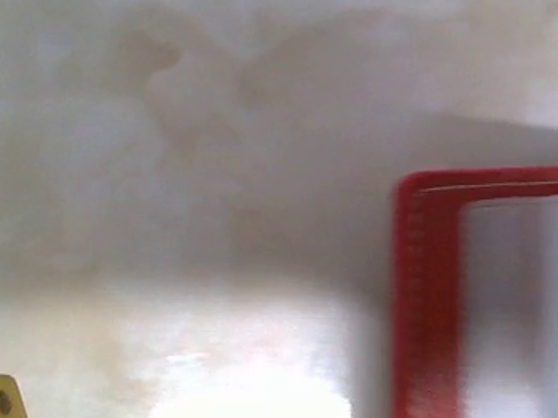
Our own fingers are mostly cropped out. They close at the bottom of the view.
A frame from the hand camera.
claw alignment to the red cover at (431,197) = 2.0 centimeters right and 1.0 centimeters up
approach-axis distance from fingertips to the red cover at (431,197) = 5.1 centimeters
